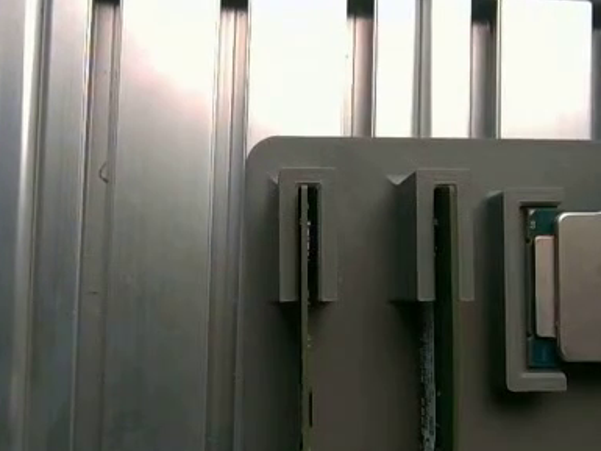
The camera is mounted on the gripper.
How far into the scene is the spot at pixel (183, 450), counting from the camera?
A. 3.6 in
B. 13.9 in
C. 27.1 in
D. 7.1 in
D. 7.1 in
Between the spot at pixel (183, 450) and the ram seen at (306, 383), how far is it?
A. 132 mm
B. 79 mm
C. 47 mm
C. 47 mm
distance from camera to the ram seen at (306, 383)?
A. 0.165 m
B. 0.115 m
A. 0.165 m
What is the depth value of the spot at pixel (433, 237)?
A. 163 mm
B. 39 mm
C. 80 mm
A. 163 mm
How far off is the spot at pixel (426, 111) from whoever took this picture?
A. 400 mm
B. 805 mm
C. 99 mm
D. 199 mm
D. 199 mm
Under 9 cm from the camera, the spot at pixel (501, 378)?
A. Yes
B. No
B. No
